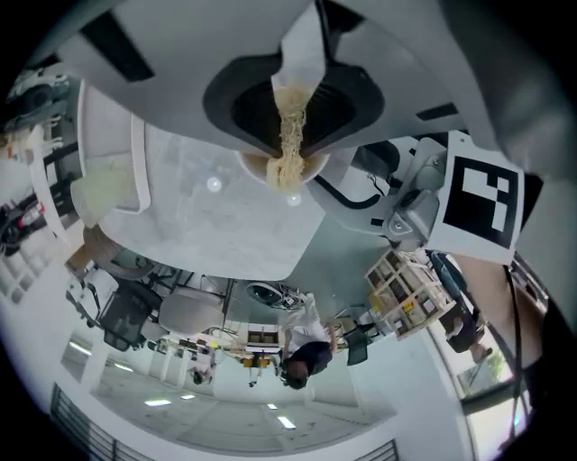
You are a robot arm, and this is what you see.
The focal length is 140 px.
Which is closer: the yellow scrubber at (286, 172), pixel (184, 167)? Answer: yellow scrubber at (286, 172)
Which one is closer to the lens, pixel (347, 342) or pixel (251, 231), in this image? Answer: pixel (251, 231)
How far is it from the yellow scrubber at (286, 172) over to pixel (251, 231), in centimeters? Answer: 17.2
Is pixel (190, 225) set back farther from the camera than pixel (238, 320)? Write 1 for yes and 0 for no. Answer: 0
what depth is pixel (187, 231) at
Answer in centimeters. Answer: 24.4
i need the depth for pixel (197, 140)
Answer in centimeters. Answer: 16.3
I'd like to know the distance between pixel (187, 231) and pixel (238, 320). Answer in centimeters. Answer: 259.5
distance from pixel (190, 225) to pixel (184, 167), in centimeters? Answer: 11.4
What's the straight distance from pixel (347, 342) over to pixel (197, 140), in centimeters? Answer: 285.9
